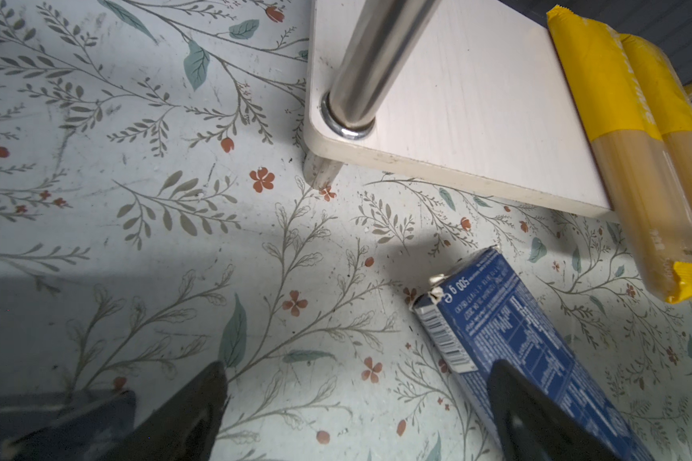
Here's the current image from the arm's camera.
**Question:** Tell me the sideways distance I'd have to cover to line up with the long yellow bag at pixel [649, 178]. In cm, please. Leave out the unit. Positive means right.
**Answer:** 22.5

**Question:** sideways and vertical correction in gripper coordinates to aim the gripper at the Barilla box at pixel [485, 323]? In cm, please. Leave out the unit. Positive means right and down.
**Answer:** (7.4, 3.0)

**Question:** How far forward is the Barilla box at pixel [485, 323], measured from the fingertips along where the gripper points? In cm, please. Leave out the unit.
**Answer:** 5.1

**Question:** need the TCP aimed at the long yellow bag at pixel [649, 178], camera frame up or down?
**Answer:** up

